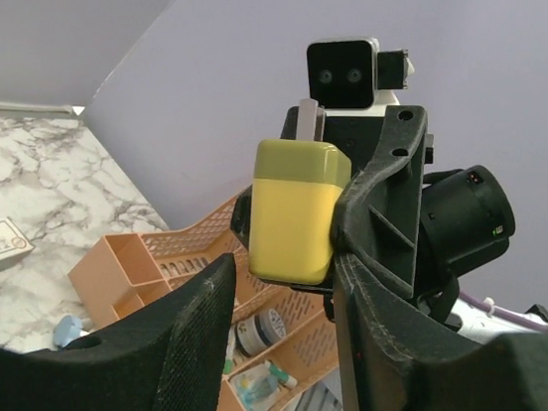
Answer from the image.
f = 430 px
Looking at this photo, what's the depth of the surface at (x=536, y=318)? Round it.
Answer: Maybe 44 cm.
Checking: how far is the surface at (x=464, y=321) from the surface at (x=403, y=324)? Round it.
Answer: roughly 31 cm
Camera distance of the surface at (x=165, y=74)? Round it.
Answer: 89 cm.
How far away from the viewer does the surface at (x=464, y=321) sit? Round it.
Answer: 35 cm.
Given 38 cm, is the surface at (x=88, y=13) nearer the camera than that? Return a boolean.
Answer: false
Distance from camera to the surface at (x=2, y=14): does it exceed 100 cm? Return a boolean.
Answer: false
